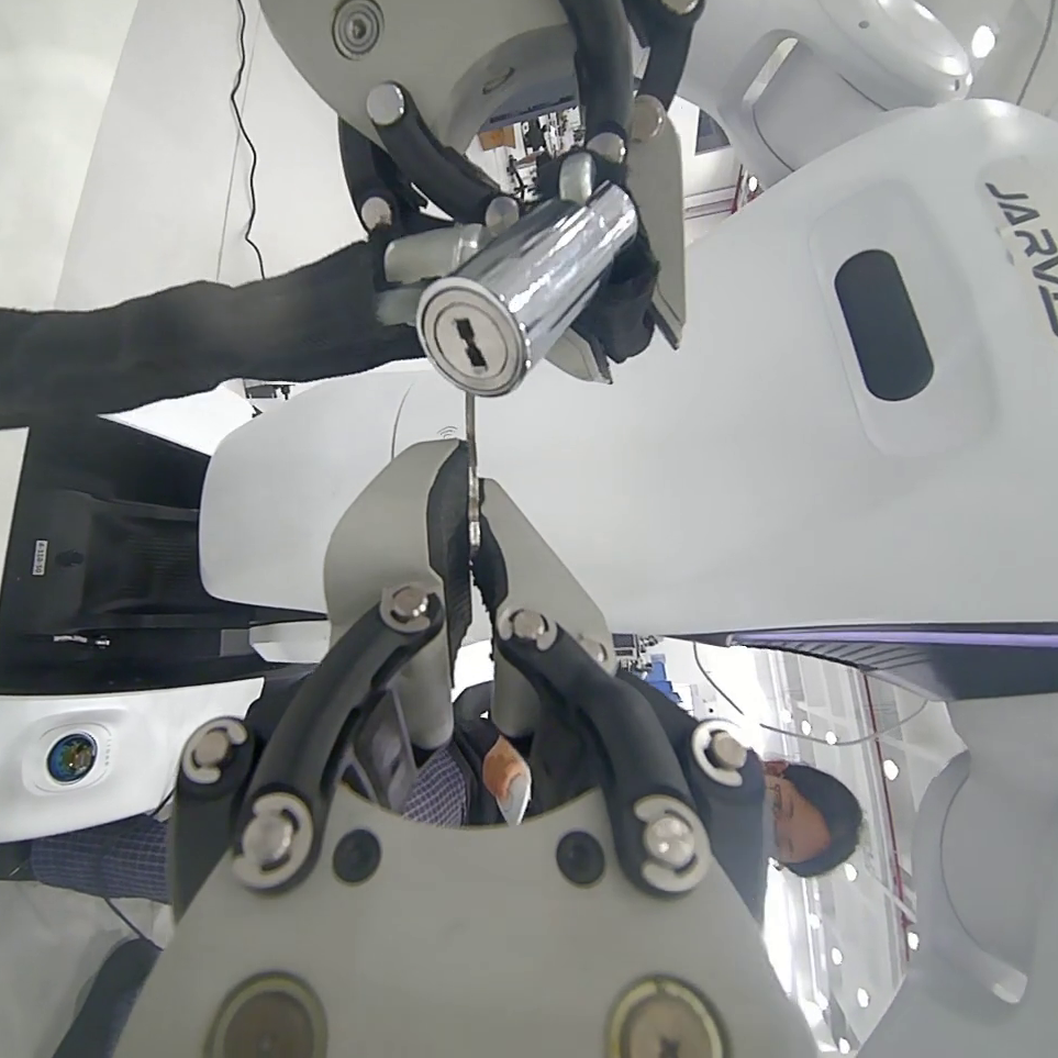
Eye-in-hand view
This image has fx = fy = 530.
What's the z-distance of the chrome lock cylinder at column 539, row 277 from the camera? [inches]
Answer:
The chrome lock cylinder at column 539, row 277 appears at a camera distance of 3.0 in.
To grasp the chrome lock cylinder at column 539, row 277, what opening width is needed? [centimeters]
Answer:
Width-wise, the chrome lock cylinder at column 539, row 277 comes in at 1.8 cm.
